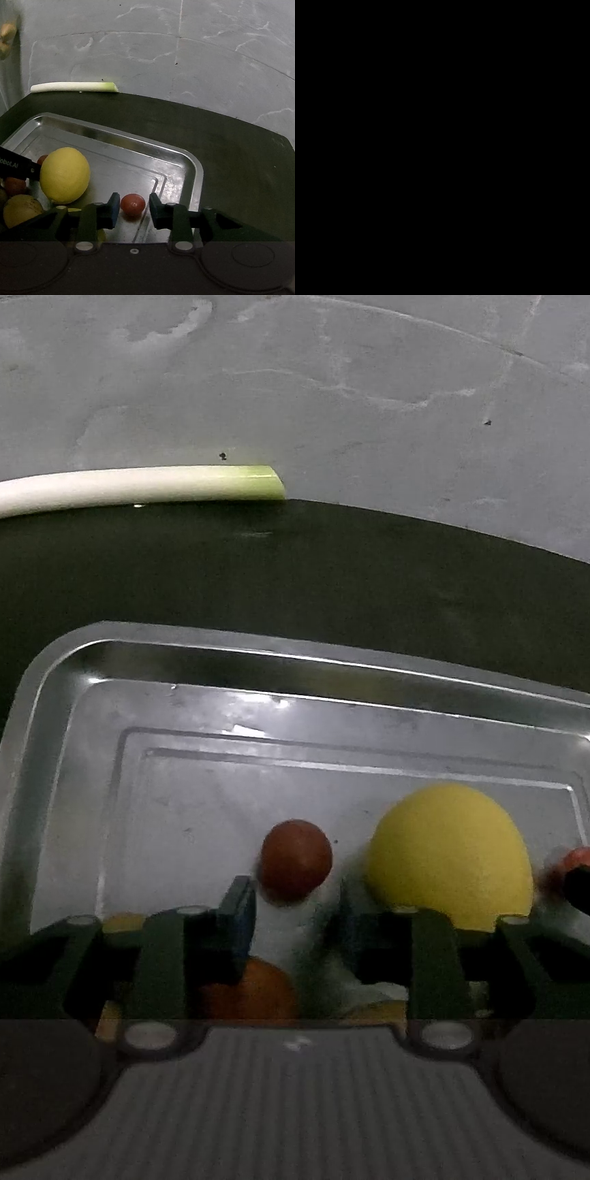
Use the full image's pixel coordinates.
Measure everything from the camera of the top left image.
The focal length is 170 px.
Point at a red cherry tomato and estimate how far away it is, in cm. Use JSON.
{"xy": [133, 204], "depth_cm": 16.3}
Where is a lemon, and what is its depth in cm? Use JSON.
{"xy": [64, 175], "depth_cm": 16.2}
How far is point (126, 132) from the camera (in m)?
0.278
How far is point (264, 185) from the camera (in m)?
0.214
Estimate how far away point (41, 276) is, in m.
0.035
